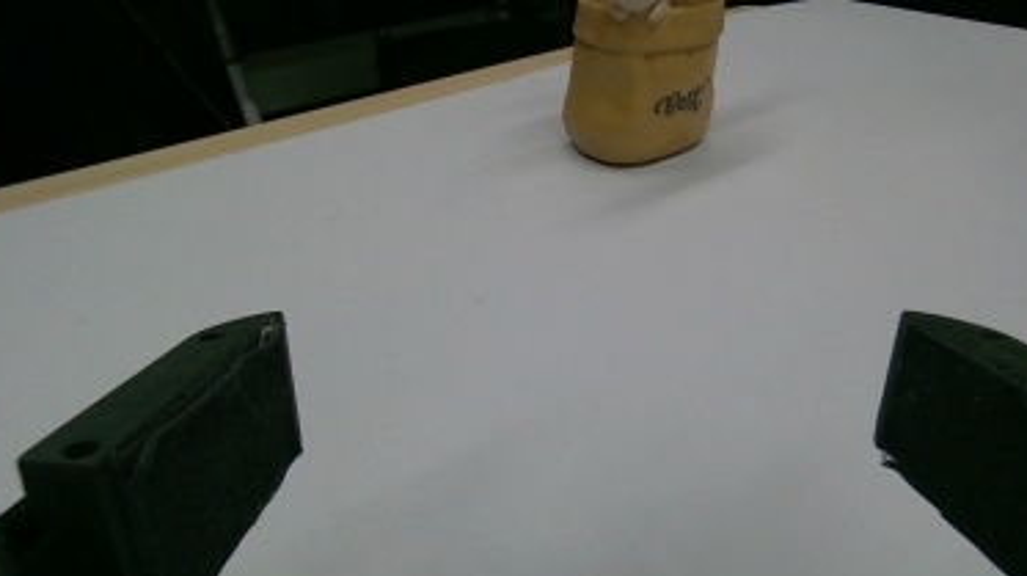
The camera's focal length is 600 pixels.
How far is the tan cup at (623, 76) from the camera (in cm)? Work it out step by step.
Real span ~ 8.0 cm
Edges: (570, 70), (715, 89)
Apparent span = sqrt((715 - 570)**2 + (89 - 70)**2) = 146 px
Depth = focal length * real span / apparent span = 600 * 8.0 / 146 = 32.9 cm
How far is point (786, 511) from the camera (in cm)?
16.5
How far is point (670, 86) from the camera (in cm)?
30.6
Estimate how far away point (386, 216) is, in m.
0.301
